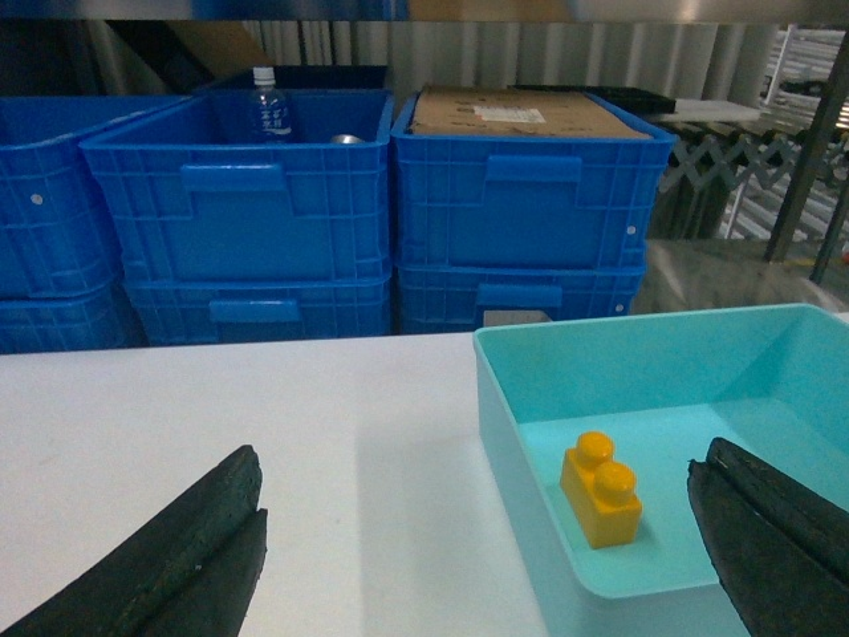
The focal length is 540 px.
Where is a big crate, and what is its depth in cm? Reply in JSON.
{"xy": [210, 205], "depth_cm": 57.6}
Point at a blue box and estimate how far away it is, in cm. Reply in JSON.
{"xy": [443, 299], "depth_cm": 69.1}
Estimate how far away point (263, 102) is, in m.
0.814
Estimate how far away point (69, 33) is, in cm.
103.7
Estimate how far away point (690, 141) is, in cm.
152.6
